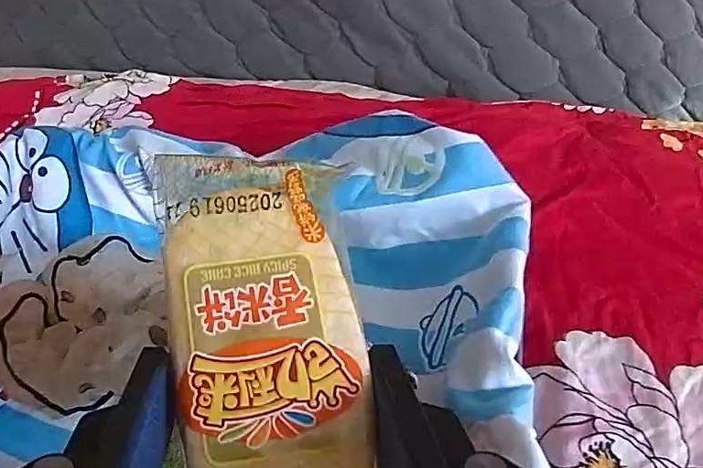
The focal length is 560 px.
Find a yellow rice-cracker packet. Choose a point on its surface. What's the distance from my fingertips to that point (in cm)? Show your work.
Where the fingertips would meet: at (276, 371), depth ≈ 12.9 cm
Yellow rice-cracker packet: at (268, 351), depth ≈ 10.8 cm
Ahead = object depth - fingertip depth = 10.8 - 12.9 = -2.1 cm
Right of the fingertips ≈ -0.2 cm
Down from the fingertips ≈ -1.0 cm
Distance = √(ahead² + right² + down²) = √((-2.1)² + (-0.2)² + (-1.0)²) = 2.3 cm
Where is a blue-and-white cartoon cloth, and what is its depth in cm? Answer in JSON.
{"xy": [437, 223], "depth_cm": 25.4}
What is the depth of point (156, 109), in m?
0.44
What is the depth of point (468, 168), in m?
0.25
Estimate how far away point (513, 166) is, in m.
0.33
